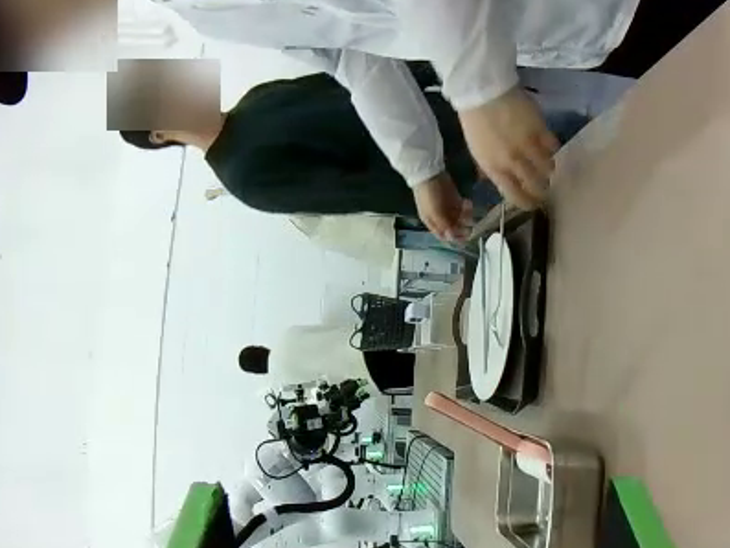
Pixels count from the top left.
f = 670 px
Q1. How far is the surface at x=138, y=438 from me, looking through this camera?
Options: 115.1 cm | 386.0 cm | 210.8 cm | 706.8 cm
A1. 386.0 cm

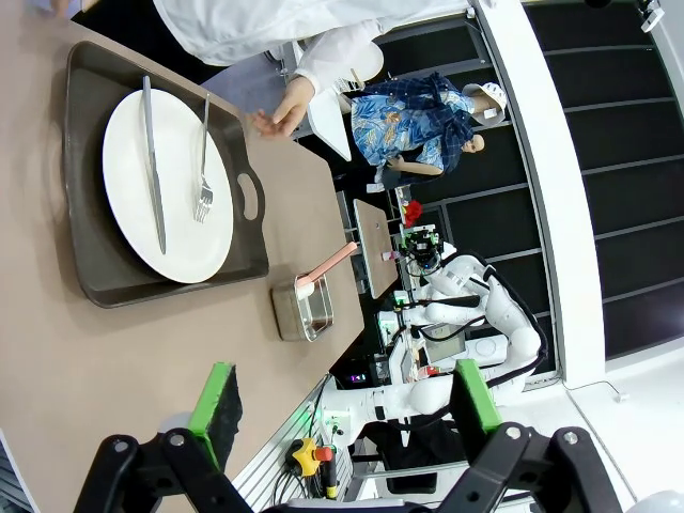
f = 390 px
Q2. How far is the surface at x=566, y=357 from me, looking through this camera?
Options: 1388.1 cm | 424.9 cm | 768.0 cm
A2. 424.9 cm

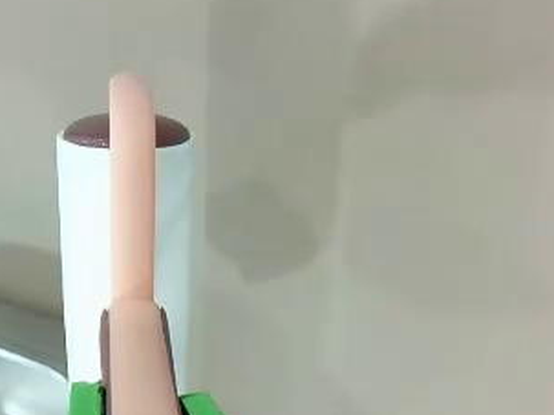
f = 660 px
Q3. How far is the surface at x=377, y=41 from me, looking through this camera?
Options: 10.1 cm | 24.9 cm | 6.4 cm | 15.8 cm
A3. 24.9 cm

